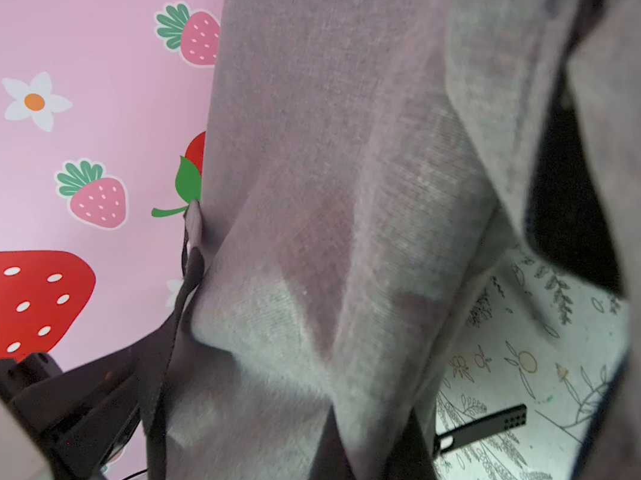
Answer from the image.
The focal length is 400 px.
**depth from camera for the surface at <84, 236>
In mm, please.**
~590 mm

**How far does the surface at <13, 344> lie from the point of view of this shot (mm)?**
~609 mm

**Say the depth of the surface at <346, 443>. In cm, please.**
~8.3 cm

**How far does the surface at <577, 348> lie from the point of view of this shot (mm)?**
~142 mm

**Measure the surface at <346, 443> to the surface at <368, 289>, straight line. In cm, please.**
~2.8 cm

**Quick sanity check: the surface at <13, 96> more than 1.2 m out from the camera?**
no

